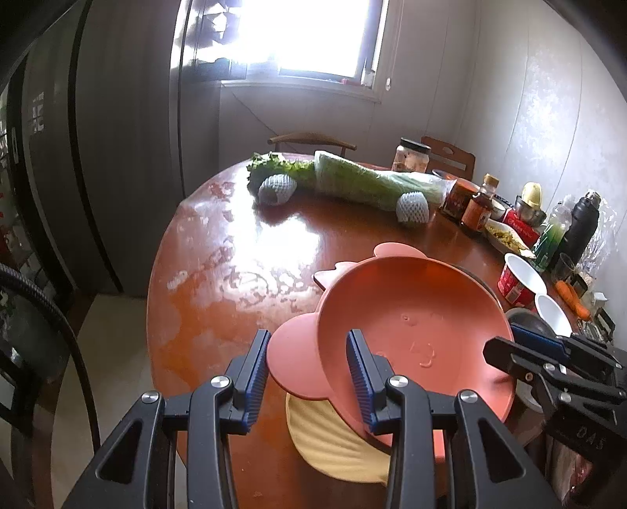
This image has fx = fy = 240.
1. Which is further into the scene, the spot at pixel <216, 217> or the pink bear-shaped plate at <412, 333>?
That's the spot at pixel <216, 217>.
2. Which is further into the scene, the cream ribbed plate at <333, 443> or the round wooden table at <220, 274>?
That's the round wooden table.
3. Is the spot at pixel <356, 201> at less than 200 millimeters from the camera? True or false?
False.
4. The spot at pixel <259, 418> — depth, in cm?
Roughly 15.9 centimeters from the viewpoint.
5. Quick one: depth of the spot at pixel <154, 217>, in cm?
The depth is 76.9 centimeters.
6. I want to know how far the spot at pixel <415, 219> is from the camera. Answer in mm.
Depth: 390 millimeters.
